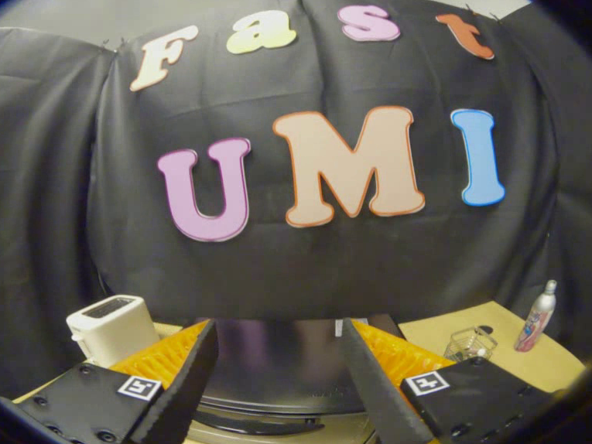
Q: Find the distance between pixel (399, 288) and pixel (367, 259). Answer in centimetres. No need to be exact. Spell it out.
A: fourteen centimetres
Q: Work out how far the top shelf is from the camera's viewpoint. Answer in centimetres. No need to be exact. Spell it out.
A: no top shelf visible
Q: I'd like the distance from the camera to pixel (211, 219). Answer in centimetres. No need to be exact. Spell it out.
A: sixty-nine centimetres
Q: Find a white pop-up toaster and give the pixel.
A: (112, 329)
